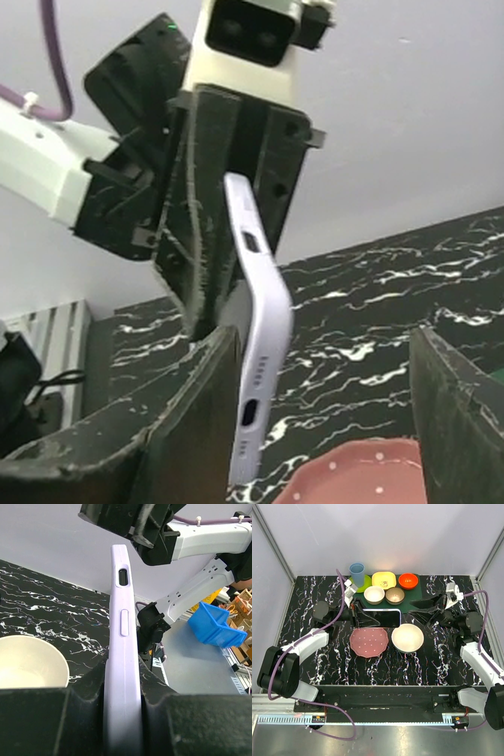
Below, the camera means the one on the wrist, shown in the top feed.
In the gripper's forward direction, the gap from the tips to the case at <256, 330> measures 15 millimeters.
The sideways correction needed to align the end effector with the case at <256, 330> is 20 millimeters left.
